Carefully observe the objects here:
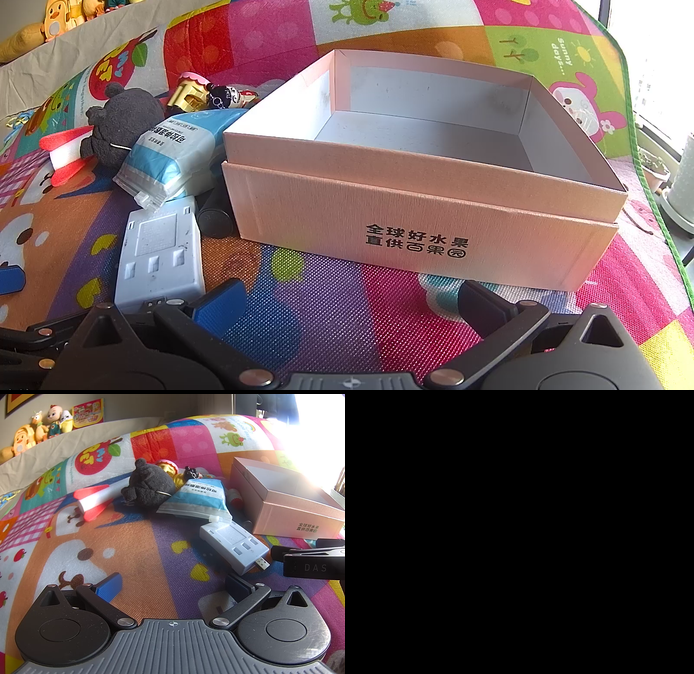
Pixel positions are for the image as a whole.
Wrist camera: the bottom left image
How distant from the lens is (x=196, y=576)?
0.514ft

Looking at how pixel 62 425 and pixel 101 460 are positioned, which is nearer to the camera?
pixel 101 460

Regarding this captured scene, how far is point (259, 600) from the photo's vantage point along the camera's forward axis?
2.96 inches

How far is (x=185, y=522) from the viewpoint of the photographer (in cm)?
23.0

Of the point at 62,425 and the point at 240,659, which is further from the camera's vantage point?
the point at 62,425

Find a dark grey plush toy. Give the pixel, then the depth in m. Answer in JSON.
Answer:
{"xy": [149, 486], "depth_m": 0.213}

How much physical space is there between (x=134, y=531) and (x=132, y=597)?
0.101m

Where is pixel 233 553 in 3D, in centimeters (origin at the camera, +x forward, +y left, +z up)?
(15.6, -6.3, -1.8)

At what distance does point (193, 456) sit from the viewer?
35.4cm

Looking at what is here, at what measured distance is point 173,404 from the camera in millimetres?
857

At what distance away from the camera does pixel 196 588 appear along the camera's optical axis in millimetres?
145

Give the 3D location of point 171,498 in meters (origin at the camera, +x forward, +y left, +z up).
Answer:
(0.221, 0.003, 0.052)

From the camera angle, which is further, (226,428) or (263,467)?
(226,428)

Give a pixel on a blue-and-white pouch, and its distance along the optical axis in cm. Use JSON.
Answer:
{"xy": [198, 499], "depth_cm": 20.3}

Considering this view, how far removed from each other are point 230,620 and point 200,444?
389 millimetres

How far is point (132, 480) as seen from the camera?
0.222 metres

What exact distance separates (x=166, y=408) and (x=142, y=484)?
3.457 ft

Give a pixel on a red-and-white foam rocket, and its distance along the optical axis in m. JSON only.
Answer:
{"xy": [95, 502], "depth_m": 0.246}

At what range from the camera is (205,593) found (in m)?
0.141

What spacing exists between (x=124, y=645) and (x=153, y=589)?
3.92 inches
